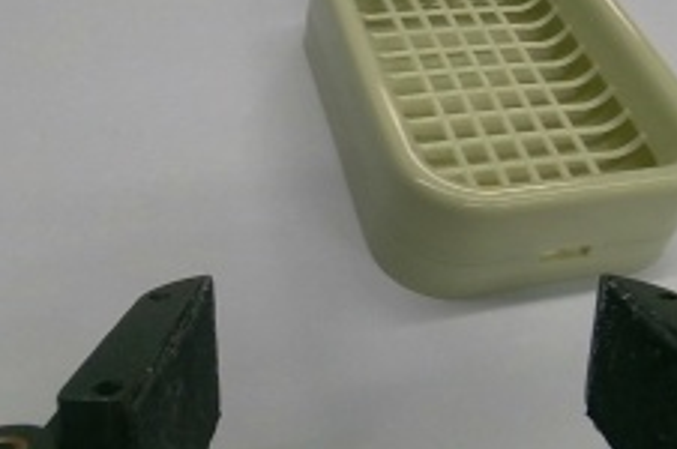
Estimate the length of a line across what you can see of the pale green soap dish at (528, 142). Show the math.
True span ≈ 9.1 cm
Opposite edges: (330, 123), (665, 70)
Apparent span = √((665 − 330)² + (123 − 70)²) = 339 px
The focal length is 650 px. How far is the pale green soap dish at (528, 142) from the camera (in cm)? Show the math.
Depth = focal length × true span / apparent span = 650 × 9.1 / 339 = 17.4 cm
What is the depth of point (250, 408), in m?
0.144
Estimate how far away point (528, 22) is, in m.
0.215
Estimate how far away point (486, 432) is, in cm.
14.5
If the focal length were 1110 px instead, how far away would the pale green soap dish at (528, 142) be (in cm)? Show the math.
Depth = focal length × true span / apparent span = 1110 × 9.1 / 339 = 29.8 cm
